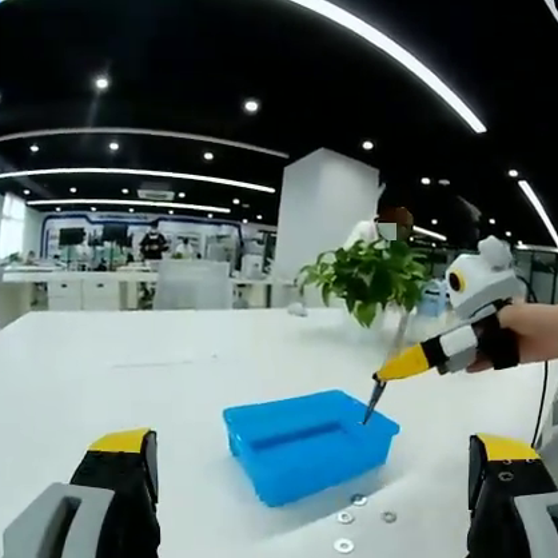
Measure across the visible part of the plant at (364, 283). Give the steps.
Physical span: about 20.9 cm
Opposite edges: (350, 247), (377, 312)
Apparent span = sqrt((377 - 350)^2 + (312 - 247)^2) = 70 px
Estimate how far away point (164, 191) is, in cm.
436.3
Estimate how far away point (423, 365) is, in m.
0.24
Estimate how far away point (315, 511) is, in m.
0.21
